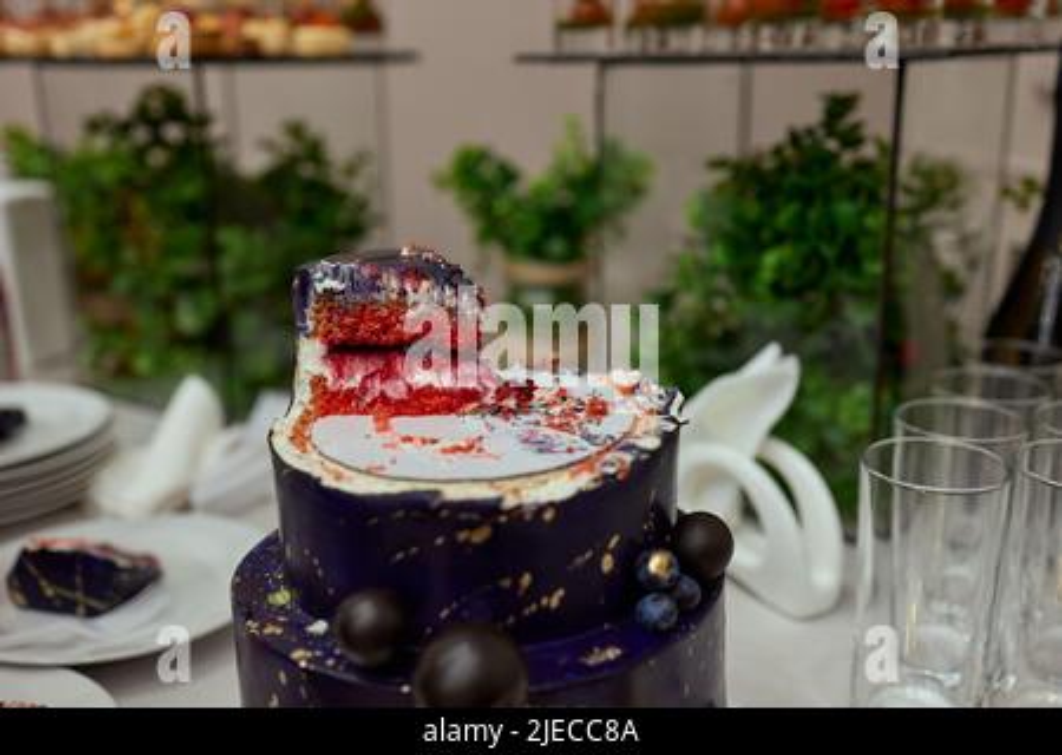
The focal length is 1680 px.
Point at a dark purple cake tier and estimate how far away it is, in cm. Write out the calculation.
Position in the image: (555, 664)
Edge pixels: (239, 640), (720, 668)
Size in pixels = sqrt((720 - 239)**2 + (668 - 640)**2) = 482 px
Actual size ~ 22.6 cm
Depth = focal length * actual size / size in pixels = 1680 * 22.6 / 482 = 78.8 cm
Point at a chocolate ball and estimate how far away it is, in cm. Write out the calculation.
Position in the image: (470, 668)
Edge pixels: (414, 673), (525, 666)
Size in pixels = sqrt((525 - 414)**2 + (673 - 666)**2) = 111 px
Actual size ~ 4.8 cm
Depth = focal length * actual size / size in pixels = 1680 * 4.8 / 111 = 72.6 cm
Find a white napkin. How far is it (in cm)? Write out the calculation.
Position in the image: (746, 475)
Edge pixels: (725, 376), (808, 614)
Size in pixels = sqrt((808 - 725)**2 + (614 - 376)**2) = 252 px
Actual size ~ 16.4 cm
Depth = focal length * actual size / size in pixels = 1680 * 16.4 / 252 = 109.3 cm
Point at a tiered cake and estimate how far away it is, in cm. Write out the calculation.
Position in the image: (470, 520)
Edge pixels: (291, 406), (720, 685)
Size in pixels = sqrt((720 - 291)**2 + (685 - 406)**2) = 512 px
Actual size ~ 24.1 cm
Depth = focal length * actual size / size in pixels = 1680 * 24.1 / 512 = 79.1 cm
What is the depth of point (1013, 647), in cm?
94.4
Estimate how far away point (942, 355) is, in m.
1.319
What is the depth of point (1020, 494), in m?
0.924
